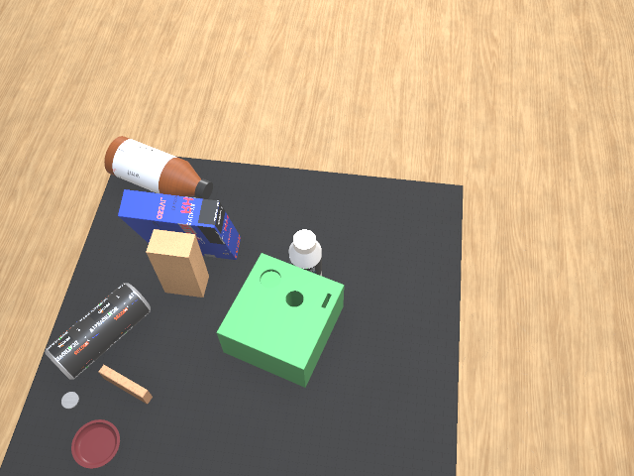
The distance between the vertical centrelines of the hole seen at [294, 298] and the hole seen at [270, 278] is 43 millimetres.
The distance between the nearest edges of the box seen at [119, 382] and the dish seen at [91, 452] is 41 millimetres.
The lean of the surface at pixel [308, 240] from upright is 89 deg.
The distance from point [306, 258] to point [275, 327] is 101 millimetres.
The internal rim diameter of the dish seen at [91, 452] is 52 millimetres.
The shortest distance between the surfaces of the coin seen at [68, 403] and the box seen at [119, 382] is 37 millimetres.
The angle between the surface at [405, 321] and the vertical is 90 deg.
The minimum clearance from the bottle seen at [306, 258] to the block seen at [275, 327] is 4 millimetres.
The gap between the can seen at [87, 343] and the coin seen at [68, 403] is 16 millimetres.
